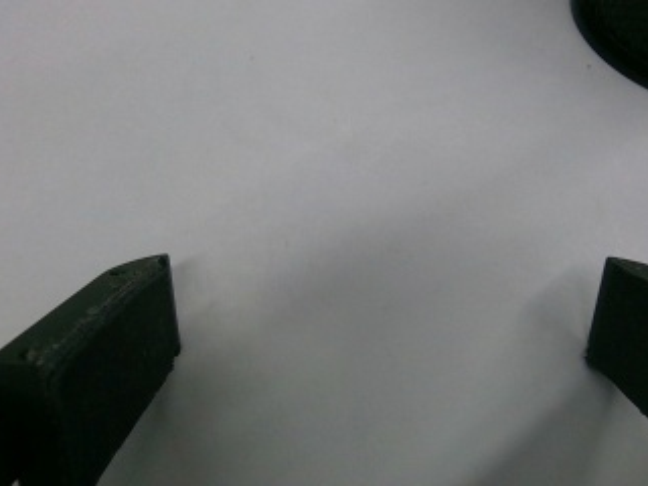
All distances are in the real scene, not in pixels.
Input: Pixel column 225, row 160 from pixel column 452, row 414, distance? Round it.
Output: 9 centimetres
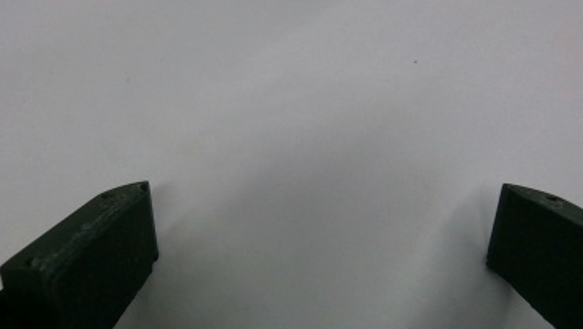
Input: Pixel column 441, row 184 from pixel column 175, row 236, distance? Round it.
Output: 8 centimetres
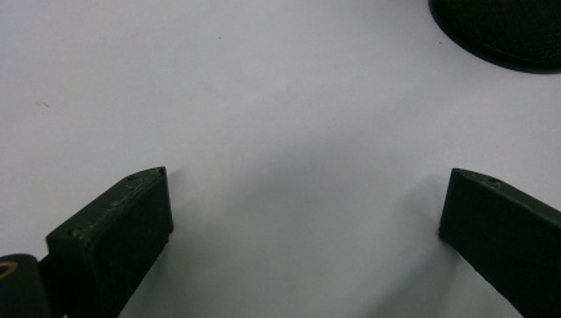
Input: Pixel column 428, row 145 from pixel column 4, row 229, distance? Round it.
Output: 16 centimetres
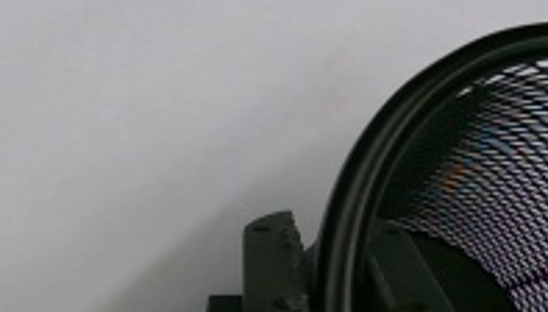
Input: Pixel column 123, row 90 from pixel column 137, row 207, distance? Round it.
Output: 5 centimetres
